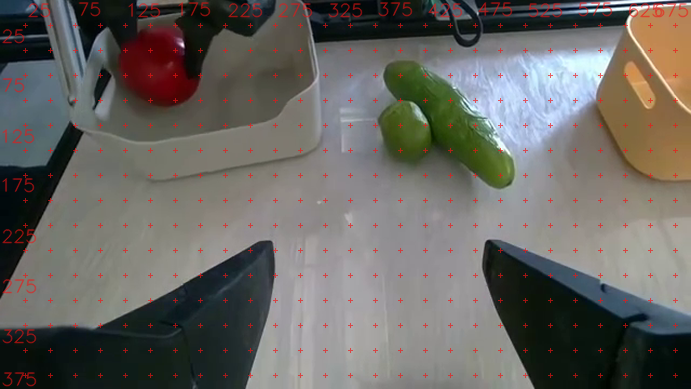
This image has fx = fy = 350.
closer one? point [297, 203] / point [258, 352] point [258, 352]
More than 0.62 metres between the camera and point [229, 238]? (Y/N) N
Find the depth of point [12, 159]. 0.36 metres
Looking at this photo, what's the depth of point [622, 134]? 0.31 metres
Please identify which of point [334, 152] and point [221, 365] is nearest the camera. point [221, 365]
